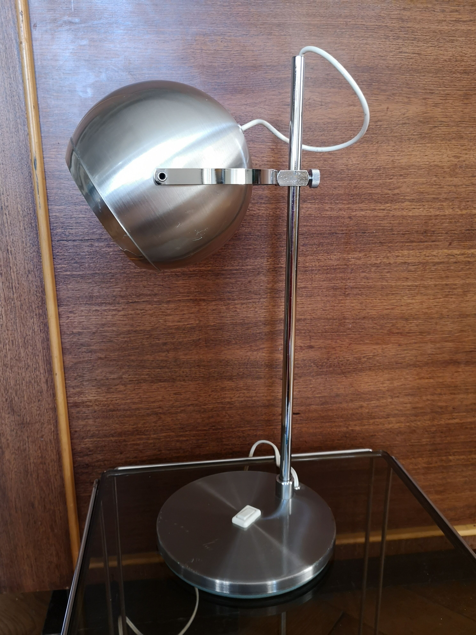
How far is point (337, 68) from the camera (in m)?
0.480
